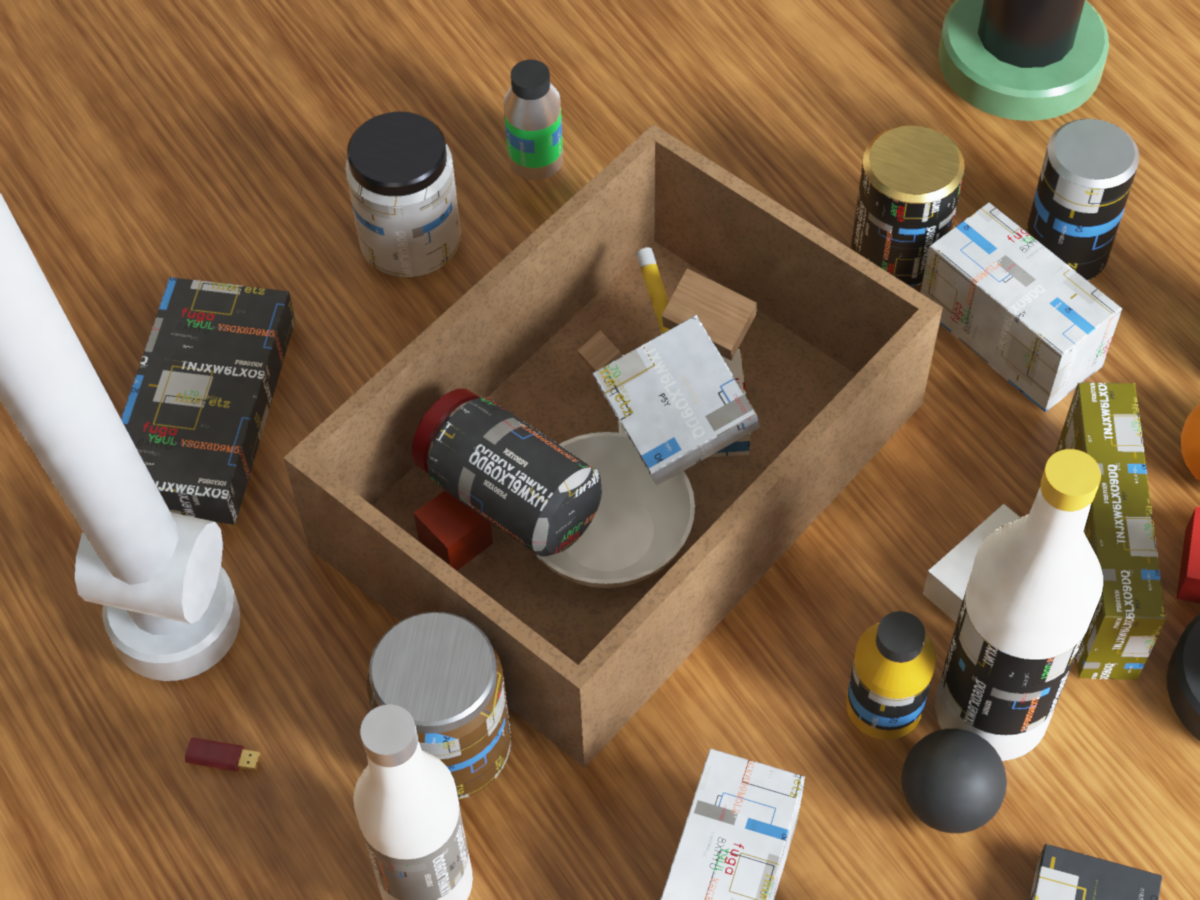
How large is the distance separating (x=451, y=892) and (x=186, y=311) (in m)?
0.50

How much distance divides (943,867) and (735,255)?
1.569 ft

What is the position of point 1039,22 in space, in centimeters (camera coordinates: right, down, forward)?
(34.4, -33.5, 157.1)

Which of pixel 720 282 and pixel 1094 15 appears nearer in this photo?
pixel 720 282

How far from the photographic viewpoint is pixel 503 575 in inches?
55.45

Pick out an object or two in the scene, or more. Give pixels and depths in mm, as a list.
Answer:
- ball [954,780]: 1255 mm
- box [207,392]: 1454 mm

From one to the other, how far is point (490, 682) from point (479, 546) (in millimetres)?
188

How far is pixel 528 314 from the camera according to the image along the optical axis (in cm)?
146.5

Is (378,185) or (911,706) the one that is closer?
(911,706)

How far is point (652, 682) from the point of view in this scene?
1.34m

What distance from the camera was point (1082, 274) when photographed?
1526 mm

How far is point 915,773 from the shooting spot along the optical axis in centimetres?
127.0

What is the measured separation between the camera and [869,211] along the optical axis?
4.870 ft

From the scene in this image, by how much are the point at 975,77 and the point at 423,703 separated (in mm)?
721

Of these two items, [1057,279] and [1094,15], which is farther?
[1094,15]

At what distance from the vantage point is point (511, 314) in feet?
4.74

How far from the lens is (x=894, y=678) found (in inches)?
50.14

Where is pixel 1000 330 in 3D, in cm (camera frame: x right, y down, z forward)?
(29.1, -8.7, 146.0)
